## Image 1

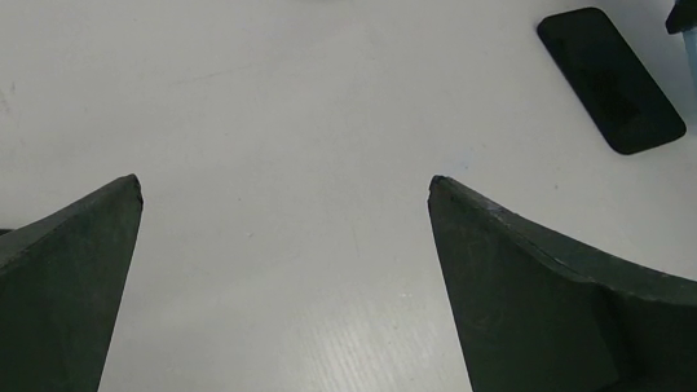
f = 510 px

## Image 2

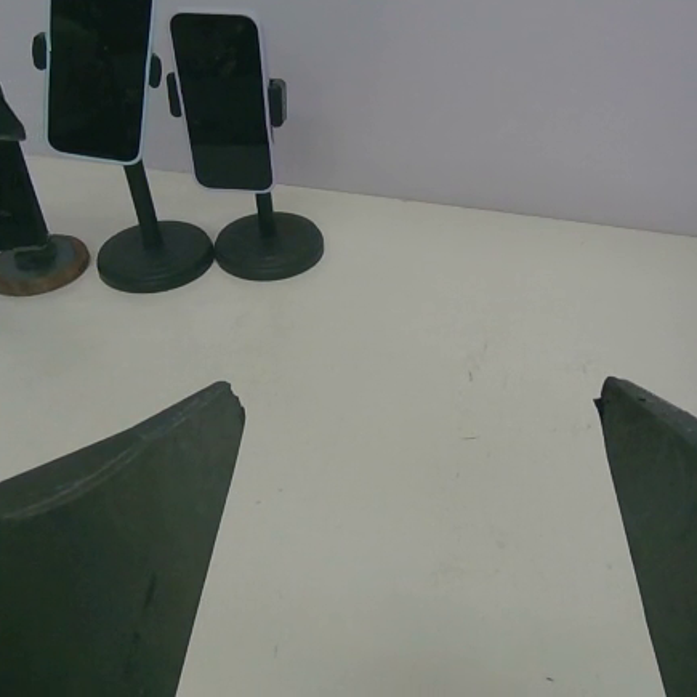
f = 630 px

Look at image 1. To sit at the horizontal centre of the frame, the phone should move left.
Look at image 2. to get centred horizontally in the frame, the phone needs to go right.
